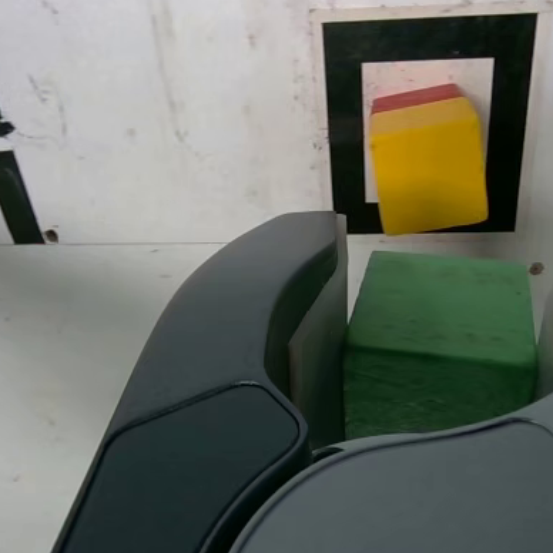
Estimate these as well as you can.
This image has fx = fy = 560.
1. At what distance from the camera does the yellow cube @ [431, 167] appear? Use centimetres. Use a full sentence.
Measured from the camera, the yellow cube @ [431, 167] is 22.7 centimetres away.
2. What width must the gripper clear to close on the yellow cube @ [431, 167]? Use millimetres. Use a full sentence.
The span of the yellow cube @ [431, 167] from edge to edge is 44 millimetres.
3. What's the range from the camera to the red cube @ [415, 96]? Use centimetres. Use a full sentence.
Along the camera's viewing axis, the red cube @ [415, 96] is 25.5 centimetres out.
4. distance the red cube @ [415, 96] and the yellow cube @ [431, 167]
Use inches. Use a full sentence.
The real-world distance between the red cube @ [415, 96] and the yellow cube @ [431, 167] is approximately 1.9 inches.
